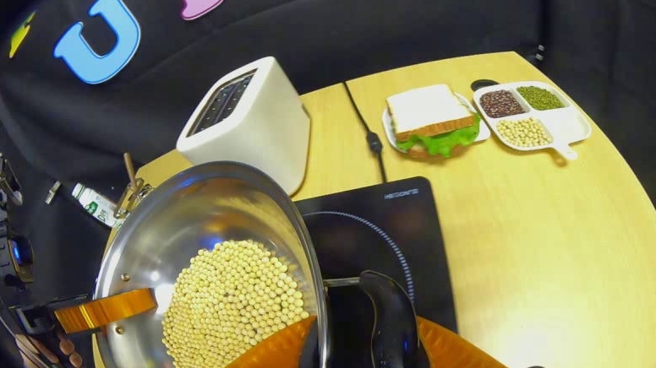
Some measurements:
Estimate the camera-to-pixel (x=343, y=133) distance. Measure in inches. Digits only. 17.7
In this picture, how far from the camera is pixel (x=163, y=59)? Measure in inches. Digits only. 21.9
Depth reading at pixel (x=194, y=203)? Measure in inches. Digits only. 9.2
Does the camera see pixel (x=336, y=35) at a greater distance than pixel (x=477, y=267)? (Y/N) Y.
